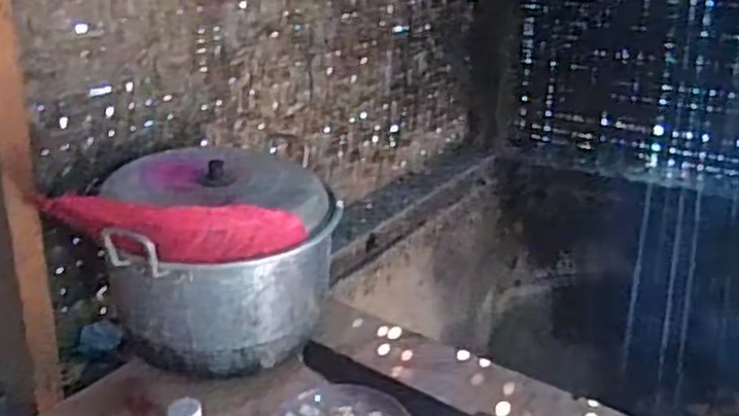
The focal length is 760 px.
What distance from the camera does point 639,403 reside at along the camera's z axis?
1623 millimetres

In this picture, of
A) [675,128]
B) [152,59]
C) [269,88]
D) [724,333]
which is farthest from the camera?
[675,128]

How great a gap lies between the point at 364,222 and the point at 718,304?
742 millimetres

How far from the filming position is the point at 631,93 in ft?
6.119

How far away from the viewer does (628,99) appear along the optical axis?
1871mm

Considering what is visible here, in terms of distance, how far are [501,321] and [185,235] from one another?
1.493 metres

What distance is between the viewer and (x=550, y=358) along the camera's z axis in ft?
7.041

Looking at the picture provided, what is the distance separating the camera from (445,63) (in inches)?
72.65

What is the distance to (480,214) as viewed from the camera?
1.921 m

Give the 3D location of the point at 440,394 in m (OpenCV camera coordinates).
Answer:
(0.089, 0.235, 0.953)

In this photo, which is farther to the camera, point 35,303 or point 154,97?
point 154,97

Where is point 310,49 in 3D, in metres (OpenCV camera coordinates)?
(-0.109, -0.292, 1.399)

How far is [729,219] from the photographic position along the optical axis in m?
1.687

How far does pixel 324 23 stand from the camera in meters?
1.414

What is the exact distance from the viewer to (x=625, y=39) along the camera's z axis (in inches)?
73.13

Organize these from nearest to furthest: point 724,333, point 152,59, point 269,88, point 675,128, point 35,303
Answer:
point 35,303
point 152,59
point 269,88
point 724,333
point 675,128

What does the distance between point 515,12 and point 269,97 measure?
0.874m

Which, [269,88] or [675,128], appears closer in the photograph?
[269,88]

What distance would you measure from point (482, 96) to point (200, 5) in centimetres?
103.3

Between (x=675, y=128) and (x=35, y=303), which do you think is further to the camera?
(x=675, y=128)

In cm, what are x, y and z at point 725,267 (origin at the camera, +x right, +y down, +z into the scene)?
(78.6, 13.1, 167.4)

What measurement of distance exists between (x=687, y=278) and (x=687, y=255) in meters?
0.054

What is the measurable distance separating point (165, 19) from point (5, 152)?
350 mm
